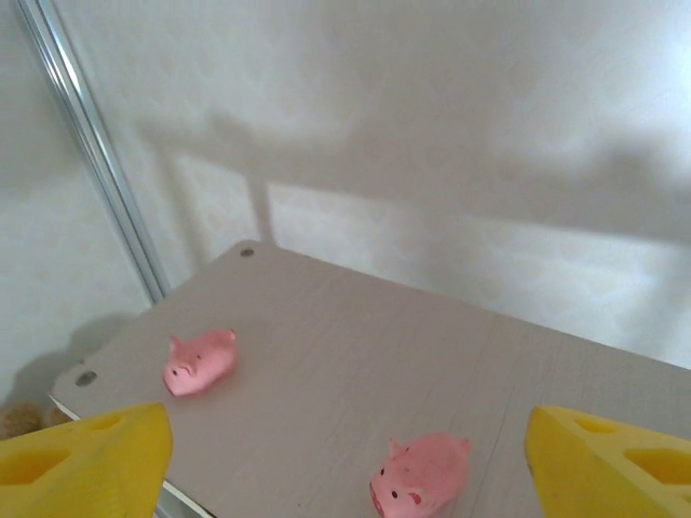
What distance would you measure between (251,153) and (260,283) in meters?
0.208

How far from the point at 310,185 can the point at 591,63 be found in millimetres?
284

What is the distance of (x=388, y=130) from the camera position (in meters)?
0.394

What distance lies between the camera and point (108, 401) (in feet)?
0.862

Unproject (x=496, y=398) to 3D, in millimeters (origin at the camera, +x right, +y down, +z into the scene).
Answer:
(87, 78, 243)

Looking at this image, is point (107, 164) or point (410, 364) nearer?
point (410, 364)

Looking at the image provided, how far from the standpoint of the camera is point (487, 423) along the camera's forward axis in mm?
231

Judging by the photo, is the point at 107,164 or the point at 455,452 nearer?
the point at 455,452

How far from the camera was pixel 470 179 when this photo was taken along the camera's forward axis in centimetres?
38.6

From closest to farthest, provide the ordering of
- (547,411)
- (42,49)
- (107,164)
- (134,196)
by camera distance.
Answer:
1. (547,411)
2. (42,49)
3. (107,164)
4. (134,196)

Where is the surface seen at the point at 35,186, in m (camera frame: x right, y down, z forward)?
(-0.418, -0.103, 0.568)

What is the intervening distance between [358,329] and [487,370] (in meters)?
0.088

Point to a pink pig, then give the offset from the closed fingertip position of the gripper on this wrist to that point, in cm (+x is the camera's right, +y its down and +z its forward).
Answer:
(421, 471), offset (3.4, 5.8, 9.6)

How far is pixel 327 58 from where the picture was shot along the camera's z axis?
1.250ft

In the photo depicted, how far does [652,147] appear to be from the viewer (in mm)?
307

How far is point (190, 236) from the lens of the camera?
25.84 inches

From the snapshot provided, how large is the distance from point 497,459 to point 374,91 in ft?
1.004

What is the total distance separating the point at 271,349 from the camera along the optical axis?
0.947ft
